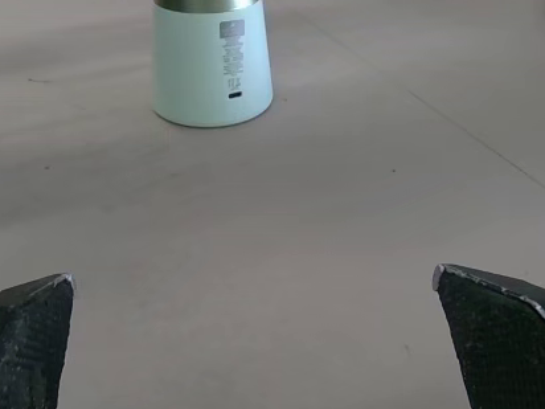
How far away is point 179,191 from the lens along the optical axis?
10.52 inches

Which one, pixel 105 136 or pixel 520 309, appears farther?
pixel 105 136

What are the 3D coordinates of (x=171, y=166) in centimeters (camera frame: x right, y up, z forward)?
(-5.6, 2.1, 28.5)

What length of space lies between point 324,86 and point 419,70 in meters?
0.075

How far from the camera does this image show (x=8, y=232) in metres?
0.239

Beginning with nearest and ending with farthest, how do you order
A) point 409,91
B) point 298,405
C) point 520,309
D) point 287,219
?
point 520,309
point 298,405
point 287,219
point 409,91

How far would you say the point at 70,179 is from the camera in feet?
0.901

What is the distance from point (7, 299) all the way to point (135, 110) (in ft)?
0.911

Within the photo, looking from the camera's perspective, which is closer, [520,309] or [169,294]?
[520,309]

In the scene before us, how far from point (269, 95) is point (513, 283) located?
0.272m

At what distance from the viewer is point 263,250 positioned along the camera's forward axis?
9.18 inches

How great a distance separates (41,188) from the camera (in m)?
0.267

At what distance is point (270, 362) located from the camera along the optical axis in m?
0.186

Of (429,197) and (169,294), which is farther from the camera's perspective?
(429,197)

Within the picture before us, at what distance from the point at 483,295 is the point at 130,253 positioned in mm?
171

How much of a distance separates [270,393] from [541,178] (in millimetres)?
193

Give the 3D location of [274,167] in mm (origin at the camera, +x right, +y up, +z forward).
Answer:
(0, 20, 287)

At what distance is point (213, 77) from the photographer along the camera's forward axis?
31.6 centimetres

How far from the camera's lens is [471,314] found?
0.305 ft

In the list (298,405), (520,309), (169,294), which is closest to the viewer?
(520,309)

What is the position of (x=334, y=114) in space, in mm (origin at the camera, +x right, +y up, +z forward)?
(38, 56, 335)

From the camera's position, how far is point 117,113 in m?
0.334

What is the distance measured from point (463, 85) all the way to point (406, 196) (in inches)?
5.54
